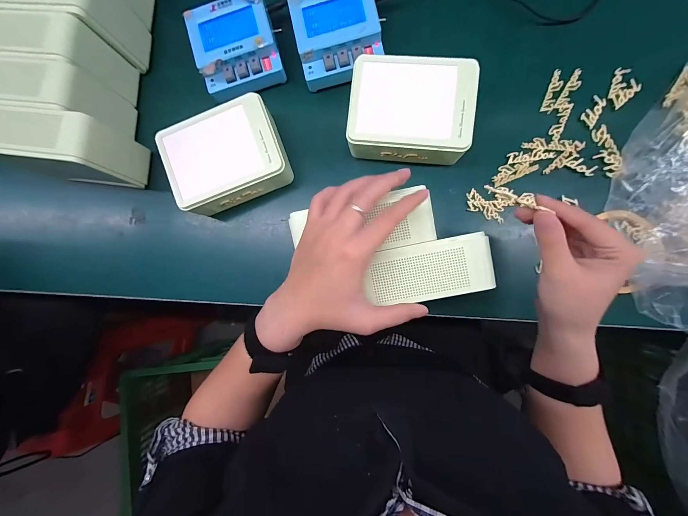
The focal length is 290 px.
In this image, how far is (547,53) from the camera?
1.199ft

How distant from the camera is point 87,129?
32.7 centimetres

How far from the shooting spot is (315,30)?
0.352 meters

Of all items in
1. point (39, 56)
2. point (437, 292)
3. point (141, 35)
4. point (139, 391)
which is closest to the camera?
point (437, 292)

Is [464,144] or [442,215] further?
[442,215]

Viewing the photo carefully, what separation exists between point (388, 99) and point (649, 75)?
0.312 meters

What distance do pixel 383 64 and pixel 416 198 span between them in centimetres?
20.3

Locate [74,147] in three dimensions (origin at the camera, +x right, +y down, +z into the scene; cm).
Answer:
(-29.5, -12.0, 31.8)

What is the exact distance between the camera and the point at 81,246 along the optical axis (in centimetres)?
41.9

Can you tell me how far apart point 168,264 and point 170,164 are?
139mm

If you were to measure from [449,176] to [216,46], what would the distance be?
33.3 cm

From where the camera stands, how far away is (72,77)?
1.065 ft

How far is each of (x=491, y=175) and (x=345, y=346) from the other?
0.350 meters

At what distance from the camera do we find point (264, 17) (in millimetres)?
357

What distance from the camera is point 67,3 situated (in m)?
0.316

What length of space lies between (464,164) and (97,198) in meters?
0.516

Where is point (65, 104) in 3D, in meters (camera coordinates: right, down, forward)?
(-0.307, -0.170, 0.321)

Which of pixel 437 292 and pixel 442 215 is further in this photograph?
pixel 442 215

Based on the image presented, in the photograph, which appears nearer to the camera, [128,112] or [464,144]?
[464,144]

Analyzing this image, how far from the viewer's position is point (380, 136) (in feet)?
1.096

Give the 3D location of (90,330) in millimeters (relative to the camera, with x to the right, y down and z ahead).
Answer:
(-616, 177, 709)

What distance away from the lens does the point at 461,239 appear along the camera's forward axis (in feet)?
0.888

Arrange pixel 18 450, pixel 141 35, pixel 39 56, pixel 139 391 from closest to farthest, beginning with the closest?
pixel 39 56
pixel 141 35
pixel 18 450
pixel 139 391
